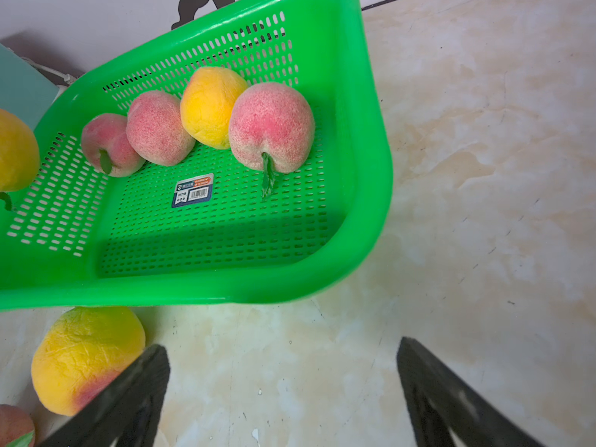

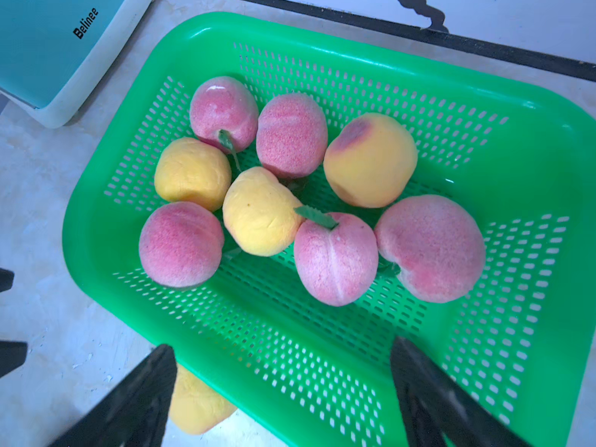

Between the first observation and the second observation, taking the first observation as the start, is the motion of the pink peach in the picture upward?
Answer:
no
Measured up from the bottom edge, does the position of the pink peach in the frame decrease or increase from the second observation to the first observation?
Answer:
increase
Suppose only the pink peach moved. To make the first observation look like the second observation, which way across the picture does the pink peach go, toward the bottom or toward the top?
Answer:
toward the bottom
